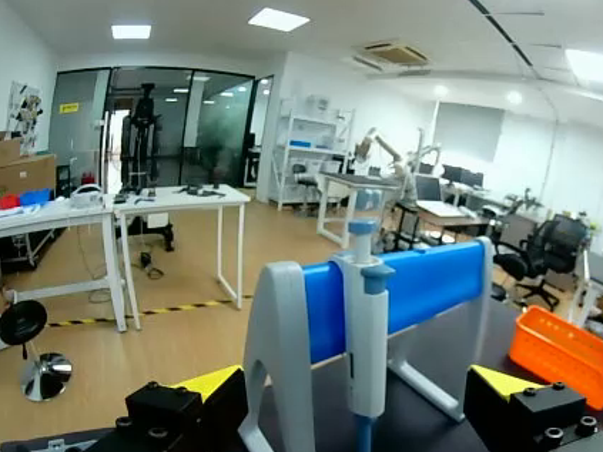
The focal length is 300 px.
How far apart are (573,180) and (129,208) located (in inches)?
218.99

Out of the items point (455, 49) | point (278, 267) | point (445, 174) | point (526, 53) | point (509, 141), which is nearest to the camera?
point (278, 267)

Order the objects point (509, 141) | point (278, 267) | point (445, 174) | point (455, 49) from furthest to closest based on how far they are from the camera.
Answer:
point (445, 174), point (509, 141), point (455, 49), point (278, 267)

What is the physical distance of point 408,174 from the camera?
2.638m

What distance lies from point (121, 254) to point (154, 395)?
301.9 cm

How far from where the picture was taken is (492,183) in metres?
4.752

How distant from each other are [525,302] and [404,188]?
5.417 feet

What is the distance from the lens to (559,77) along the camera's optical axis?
2300 mm

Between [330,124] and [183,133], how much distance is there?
266.7 cm

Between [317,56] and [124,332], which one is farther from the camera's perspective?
[317,56]

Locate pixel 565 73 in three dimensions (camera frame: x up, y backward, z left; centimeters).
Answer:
(188.8, -210.8, -279.7)

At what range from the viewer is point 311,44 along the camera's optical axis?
3.960 meters

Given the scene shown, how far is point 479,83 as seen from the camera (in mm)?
3585

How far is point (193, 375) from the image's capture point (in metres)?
1.323

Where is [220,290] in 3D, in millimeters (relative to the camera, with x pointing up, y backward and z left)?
(-462, -2179, 617)

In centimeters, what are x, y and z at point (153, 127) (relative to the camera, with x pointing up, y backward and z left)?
(96.9, -258.6, 146.0)

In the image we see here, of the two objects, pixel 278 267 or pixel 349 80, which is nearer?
pixel 278 267

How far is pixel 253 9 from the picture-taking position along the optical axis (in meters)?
2.851

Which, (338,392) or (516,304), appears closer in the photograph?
(338,392)

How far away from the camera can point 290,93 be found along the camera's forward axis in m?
4.498

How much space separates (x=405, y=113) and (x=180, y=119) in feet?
14.151

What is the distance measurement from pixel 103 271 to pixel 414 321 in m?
2.674

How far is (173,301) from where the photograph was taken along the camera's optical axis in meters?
1.946
